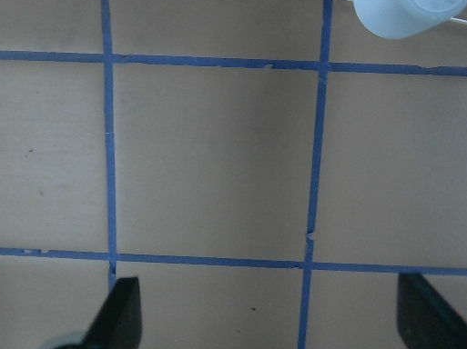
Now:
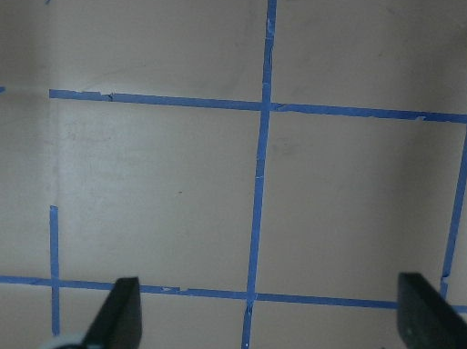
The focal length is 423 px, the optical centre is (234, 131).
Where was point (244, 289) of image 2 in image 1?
[105, 250]
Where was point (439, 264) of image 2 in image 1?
[303, 220]
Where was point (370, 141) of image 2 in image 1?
[219, 92]
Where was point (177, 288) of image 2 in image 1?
[38, 250]
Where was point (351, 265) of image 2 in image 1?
[212, 222]
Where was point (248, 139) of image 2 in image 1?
[94, 93]
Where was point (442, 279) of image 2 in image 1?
[307, 235]
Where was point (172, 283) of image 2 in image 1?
[33, 245]
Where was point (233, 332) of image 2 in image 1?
[98, 293]
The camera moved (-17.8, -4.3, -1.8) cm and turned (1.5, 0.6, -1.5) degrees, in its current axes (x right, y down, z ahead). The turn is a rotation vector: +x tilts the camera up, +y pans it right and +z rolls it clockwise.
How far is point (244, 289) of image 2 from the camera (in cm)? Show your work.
Match in image 1: (105, 250)
Lens distortion: small
Without the rotation = (105, 250) rotated by (-1.5, -0.6, 1.5) degrees = (96, 259)
Parallax in x = 96 − 244 = -148 px
Pixels from centre = 96 − 234 = -138 px
Depth = (focal length × move right − pixels from centre × move ahead) ÷ parallax = (423 × (-17.8) − (-138) × (-1.8)) ÷ (-148) = (-7529.4 − 248.4) ÷ (-148) = -7777.8 ÷ (-148) = 52.6 cm
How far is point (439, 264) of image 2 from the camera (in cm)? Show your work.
Match in image 1: (303, 220)
Lens distortion: small
Without the rotation = (303, 220) rotated by (-1.5, -0.6, 1.5) degrees = (296, 233)
Parallax in x = 296 − 439 = -143 px
Pixels from centre = 296 − 234 = 62 px
Depth = (focal length × move right − pixels from centre × move ahead) ÷ parallax = (423 × (-17.8) − 62 × (-1.8)) ÷ (-143) = (-7529.4 − (-111.6)) ÷ (-143) = -7417.8 ÷ (-143) = 51.9 cm
